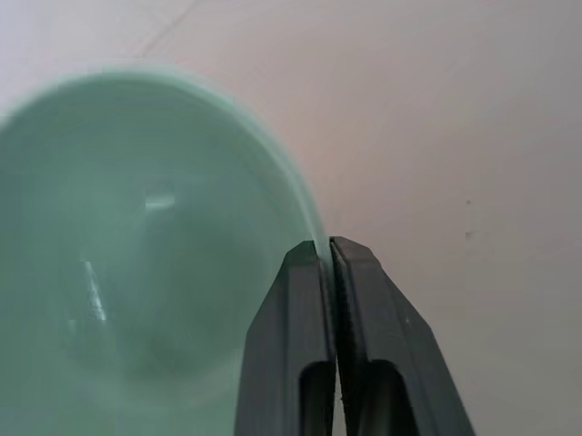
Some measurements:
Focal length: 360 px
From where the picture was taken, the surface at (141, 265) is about 0.133 m away.
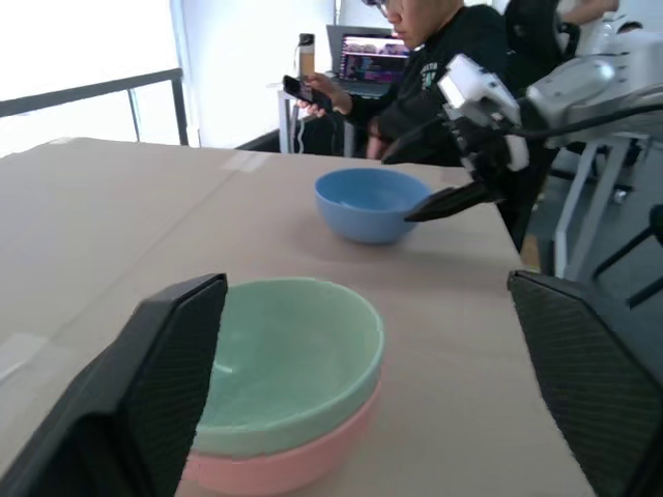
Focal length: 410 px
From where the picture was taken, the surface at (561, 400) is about 0.080 m away.
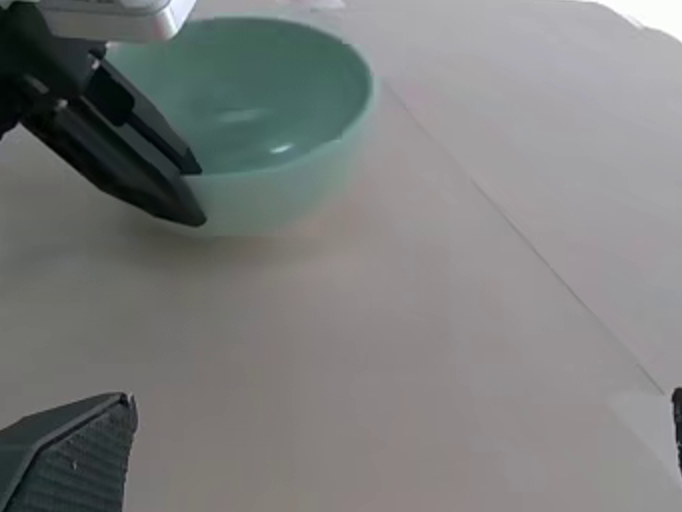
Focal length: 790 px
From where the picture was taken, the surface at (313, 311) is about 0.333 m away.
